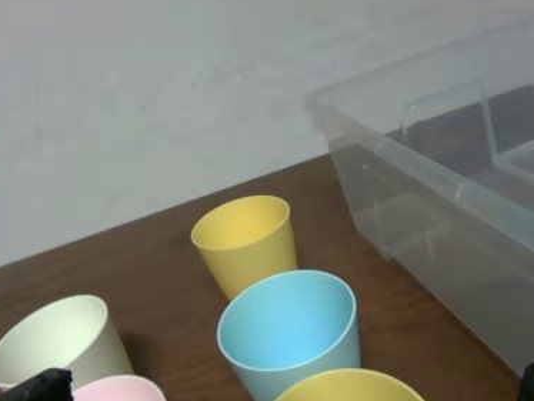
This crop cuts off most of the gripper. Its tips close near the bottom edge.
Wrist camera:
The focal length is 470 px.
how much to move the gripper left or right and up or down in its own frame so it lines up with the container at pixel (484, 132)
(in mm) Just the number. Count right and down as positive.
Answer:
197, 45
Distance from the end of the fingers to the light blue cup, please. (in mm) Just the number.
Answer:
218
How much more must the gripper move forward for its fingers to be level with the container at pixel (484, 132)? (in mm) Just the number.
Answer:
382
